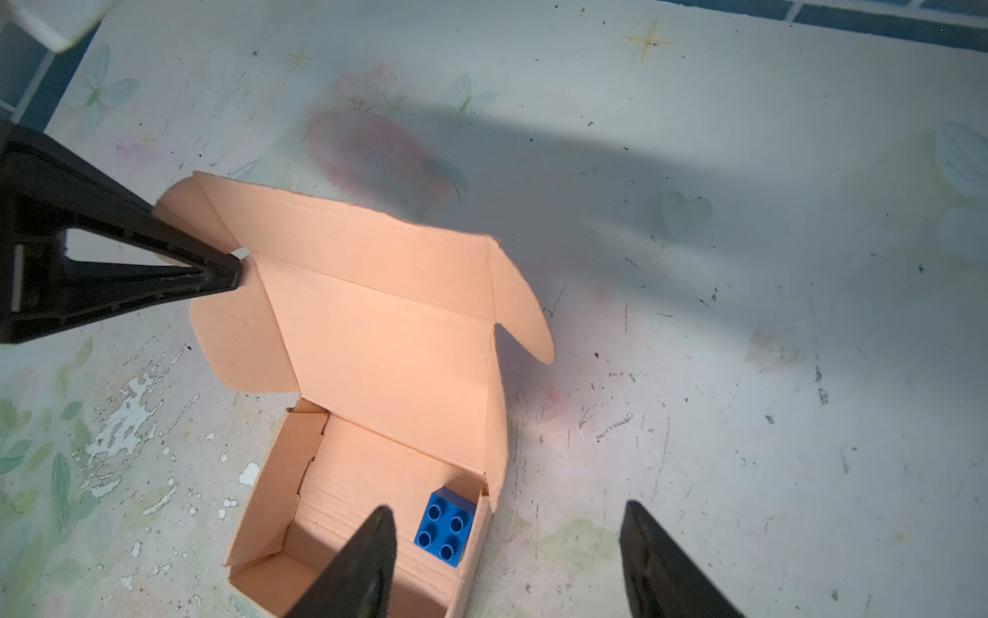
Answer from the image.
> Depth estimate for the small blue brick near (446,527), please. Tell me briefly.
About 22.3 centimeters from the camera.
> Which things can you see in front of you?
I can see an open cardboard box, a blue toy brick, black gripper fingers and a worn, pale surface with a faded floral pattern.
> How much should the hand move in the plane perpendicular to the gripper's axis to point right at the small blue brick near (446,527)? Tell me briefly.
Approximately 3.4 centimeters left and 12.2 centimeters down.
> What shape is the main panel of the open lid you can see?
The lid's main panel is roughly rectangular.
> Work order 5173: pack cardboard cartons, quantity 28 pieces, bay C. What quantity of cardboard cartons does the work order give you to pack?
The work order gives a quantity of 28 pieces.
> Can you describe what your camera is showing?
A black gripper is at the lid of an open, light-brown cardboard box with a blue toy brick inside, on a worn surface with faded flowers and leaves, while another pair of dark fingers shows at the bottom edge.
